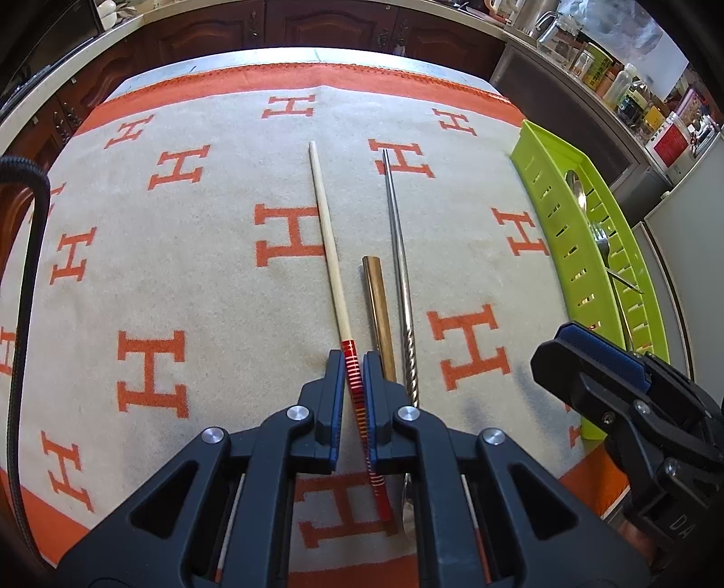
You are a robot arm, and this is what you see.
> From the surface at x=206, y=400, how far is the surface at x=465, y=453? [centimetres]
11.2
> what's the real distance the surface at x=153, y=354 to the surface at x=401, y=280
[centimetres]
14.2
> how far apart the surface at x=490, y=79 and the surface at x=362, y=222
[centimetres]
97.4
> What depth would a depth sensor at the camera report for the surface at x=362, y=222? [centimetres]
16.8
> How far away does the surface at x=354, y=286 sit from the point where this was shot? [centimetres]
14.9
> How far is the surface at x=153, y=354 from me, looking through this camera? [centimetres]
11.3
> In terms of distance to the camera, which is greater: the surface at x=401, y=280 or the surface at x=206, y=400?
surface at x=401, y=280
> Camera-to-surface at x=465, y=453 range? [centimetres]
6.5
